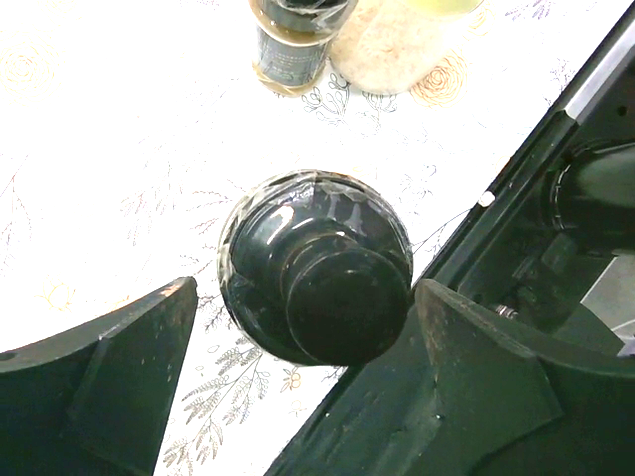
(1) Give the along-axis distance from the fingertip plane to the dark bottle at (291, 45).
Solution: ~6.3 cm
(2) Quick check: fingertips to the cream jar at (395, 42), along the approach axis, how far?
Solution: ~8.8 cm
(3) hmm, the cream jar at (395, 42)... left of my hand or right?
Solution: Right
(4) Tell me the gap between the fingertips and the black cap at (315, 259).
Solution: ~7.3 cm
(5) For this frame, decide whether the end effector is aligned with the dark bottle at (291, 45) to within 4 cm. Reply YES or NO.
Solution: NO
